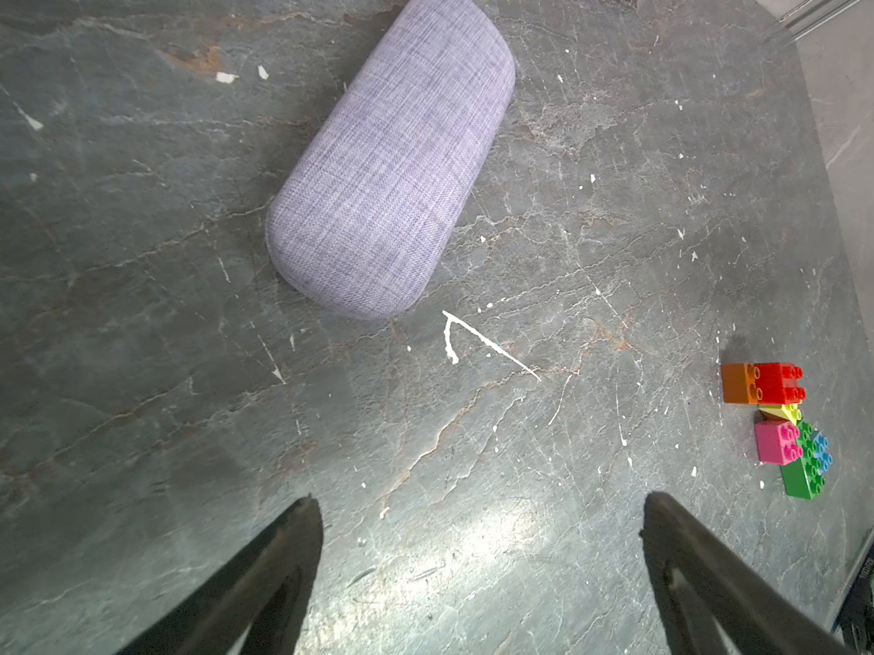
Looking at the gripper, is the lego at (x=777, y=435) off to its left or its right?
right
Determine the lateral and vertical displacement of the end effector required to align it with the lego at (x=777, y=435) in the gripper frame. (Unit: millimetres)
261 mm to the right and 149 mm down
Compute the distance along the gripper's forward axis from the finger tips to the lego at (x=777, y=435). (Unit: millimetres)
182 mm
